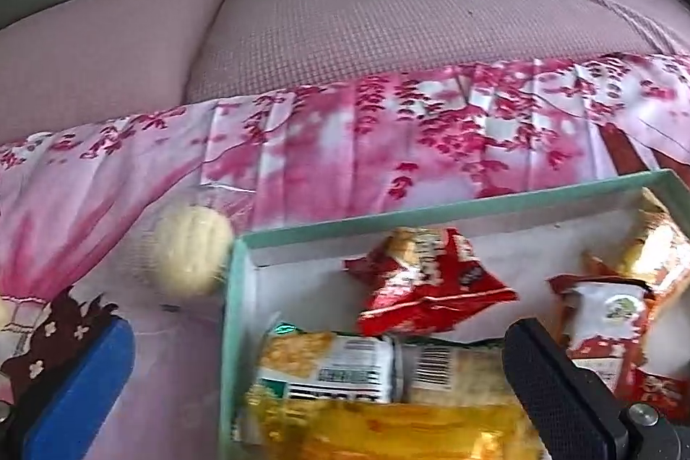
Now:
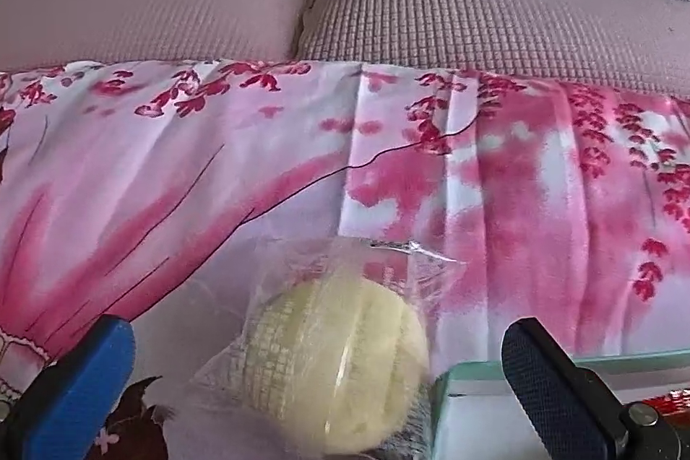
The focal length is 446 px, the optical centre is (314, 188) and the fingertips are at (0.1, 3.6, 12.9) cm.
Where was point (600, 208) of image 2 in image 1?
[364, 151]
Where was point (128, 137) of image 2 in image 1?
[78, 173]
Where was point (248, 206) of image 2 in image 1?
[150, 196]
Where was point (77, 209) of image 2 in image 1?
[52, 220]
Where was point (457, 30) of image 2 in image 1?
[295, 59]
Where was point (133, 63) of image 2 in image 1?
[74, 128]
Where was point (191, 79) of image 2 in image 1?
[112, 131]
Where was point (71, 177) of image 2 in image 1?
[45, 203]
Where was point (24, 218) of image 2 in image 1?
[19, 233]
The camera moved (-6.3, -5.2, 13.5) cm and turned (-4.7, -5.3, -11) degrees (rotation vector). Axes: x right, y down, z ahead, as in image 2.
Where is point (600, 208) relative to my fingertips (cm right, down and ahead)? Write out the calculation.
In image 1: (364, 151)
Lens distortion: too large to triangulate
Depth by eye ≈ 18.1 cm
Right of the camera ≈ 13.7 cm
Down from the camera ≈ 1.0 cm
Offset = (right, down, depth) - fingertips = (13.7, 1.0, 18.1) - (0.1, 3.6, 12.9) = (13.6, -2.6, 5.2) cm
Is that point where the fingertips would close? no
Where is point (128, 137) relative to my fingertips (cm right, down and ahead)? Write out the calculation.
In image 1: (78, 173)
Lens distortion: too large to triangulate
Depth by eye ≈ 23.9 cm
Right of the camera ≈ -10.7 cm
Down from the camera ≈ -2.9 cm
Offset = (right, down, depth) - fingertips = (-10.7, -2.9, 23.9) - (0.1, 3.6, 12.9) = (-10.8, -6.5, 11.0) cm
Is that point where the fingertips would close? no
